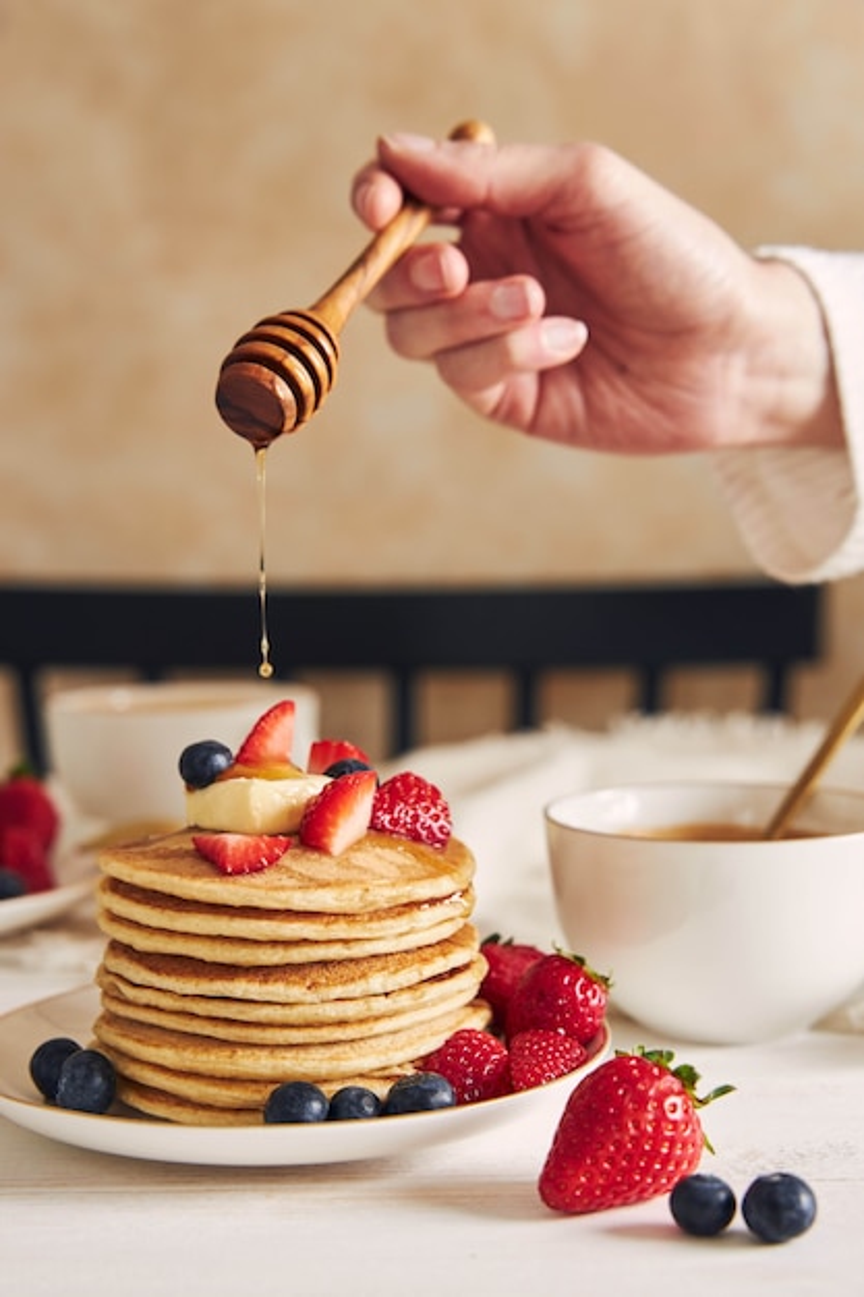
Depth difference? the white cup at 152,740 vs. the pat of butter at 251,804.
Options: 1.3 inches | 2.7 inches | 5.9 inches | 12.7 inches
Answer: 12.7 inches
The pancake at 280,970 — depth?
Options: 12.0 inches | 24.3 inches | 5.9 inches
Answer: 24.3 inches
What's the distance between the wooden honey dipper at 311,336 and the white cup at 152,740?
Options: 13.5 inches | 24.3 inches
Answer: 13.5 inches
